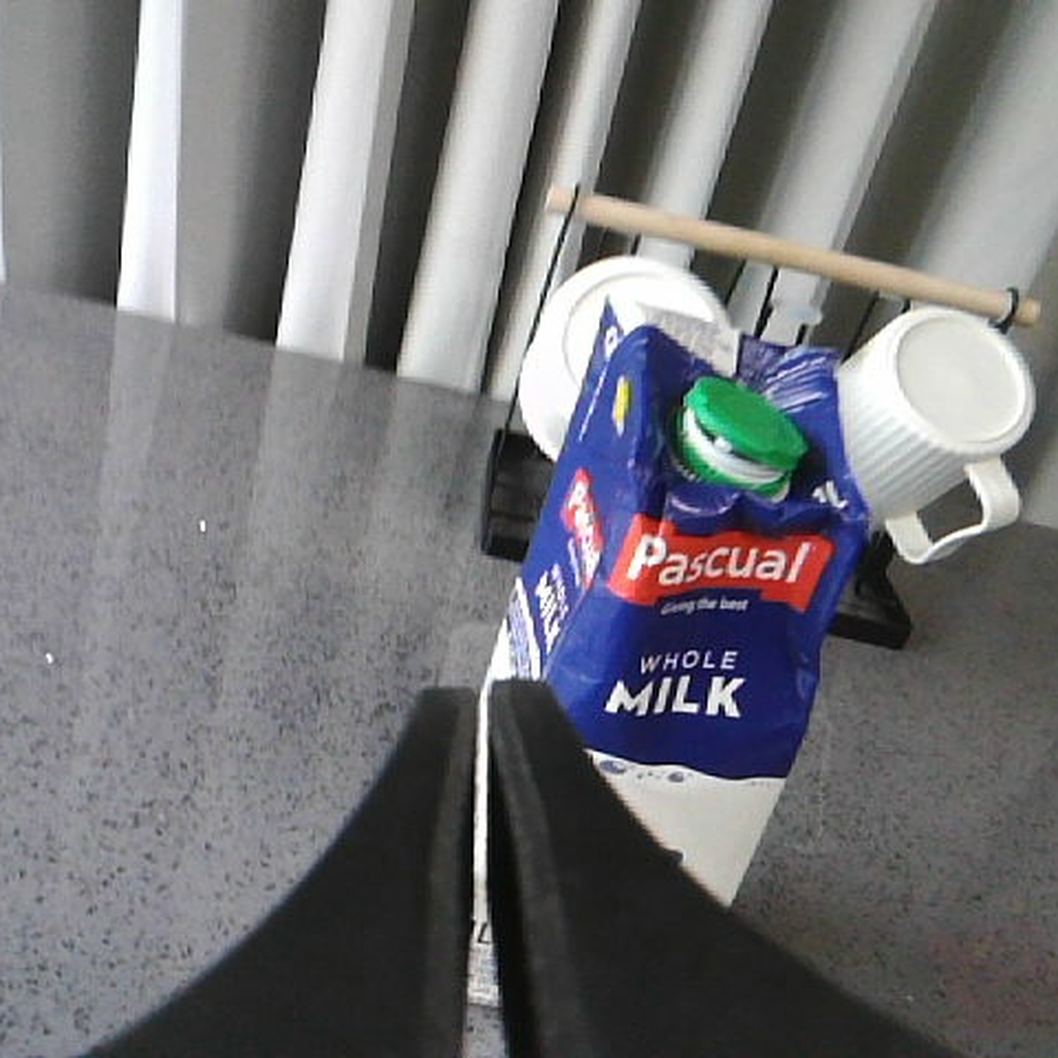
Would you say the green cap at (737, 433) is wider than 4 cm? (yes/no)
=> No.
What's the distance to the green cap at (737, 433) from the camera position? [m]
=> 0.242 m.
